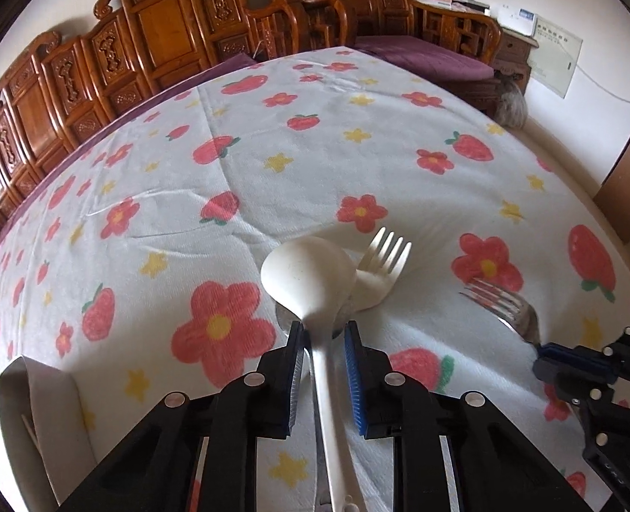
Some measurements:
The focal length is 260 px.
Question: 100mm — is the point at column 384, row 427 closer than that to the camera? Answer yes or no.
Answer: Yes

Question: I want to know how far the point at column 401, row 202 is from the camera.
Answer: 185mm

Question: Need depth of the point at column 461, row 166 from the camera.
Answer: 204mm

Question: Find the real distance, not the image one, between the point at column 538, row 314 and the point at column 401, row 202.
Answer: 131mm

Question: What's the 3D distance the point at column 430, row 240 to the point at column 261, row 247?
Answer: 114mm

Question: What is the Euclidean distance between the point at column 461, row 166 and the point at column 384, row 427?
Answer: 224mm

